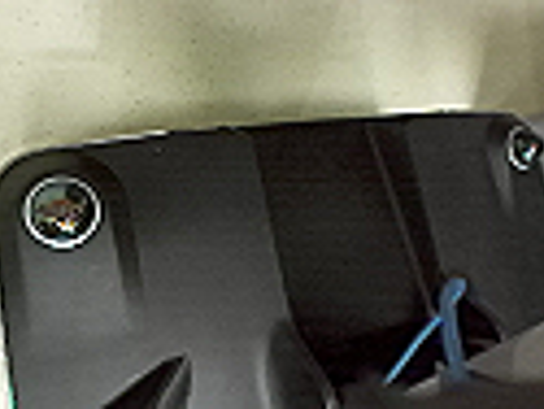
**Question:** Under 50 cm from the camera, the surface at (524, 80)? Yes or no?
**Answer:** No.

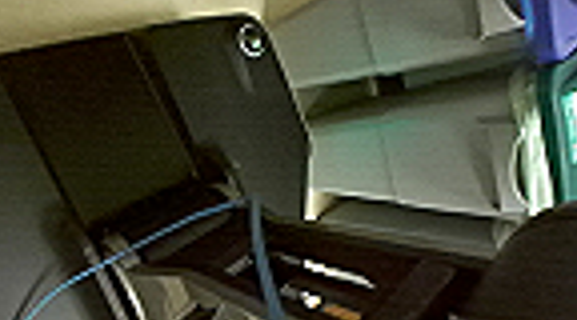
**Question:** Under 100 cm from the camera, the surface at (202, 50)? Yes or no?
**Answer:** Yes.

